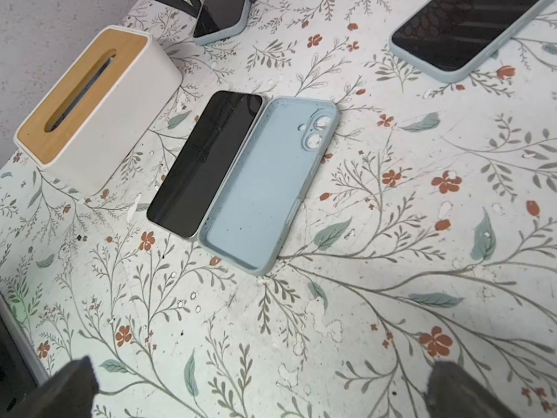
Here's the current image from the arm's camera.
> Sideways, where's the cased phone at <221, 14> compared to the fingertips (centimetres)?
left: 5.7 centimetres
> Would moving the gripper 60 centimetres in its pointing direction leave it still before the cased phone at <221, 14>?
no
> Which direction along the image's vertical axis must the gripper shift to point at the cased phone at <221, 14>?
up
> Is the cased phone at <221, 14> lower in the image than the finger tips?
no
